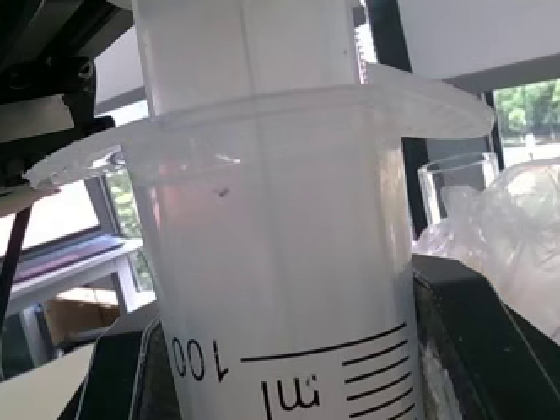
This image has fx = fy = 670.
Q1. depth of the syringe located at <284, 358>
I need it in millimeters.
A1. The camera sees the syringe located at <284, 358> at a depth of 74 mm.

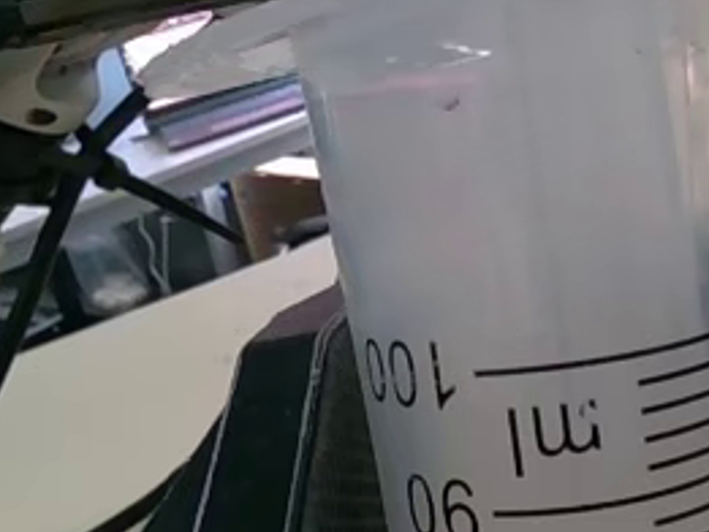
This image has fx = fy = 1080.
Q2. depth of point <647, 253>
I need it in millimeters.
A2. The camera sees point <647, 253> at a depth of 74 mm.

